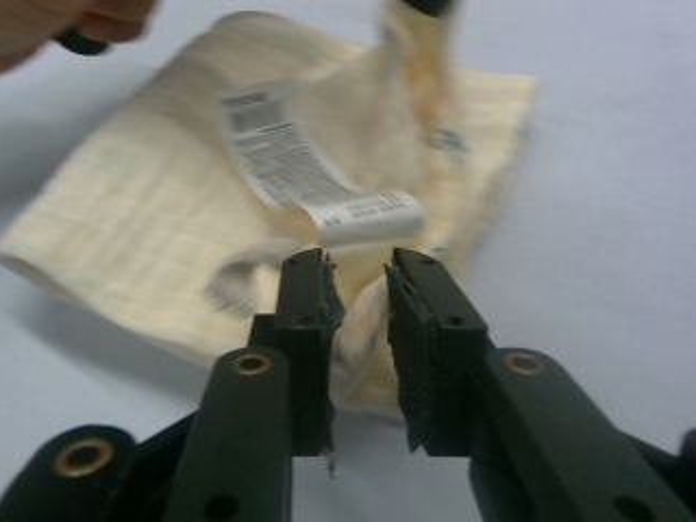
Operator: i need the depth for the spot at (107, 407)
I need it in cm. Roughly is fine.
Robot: 14 cm
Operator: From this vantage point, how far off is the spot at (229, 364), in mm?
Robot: 69 mm
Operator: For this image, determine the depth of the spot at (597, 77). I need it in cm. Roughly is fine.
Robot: 21 cm
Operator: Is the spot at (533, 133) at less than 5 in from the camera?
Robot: No
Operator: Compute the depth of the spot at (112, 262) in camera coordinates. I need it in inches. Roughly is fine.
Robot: 6 in
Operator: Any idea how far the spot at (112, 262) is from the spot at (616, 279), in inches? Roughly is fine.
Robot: 6 in
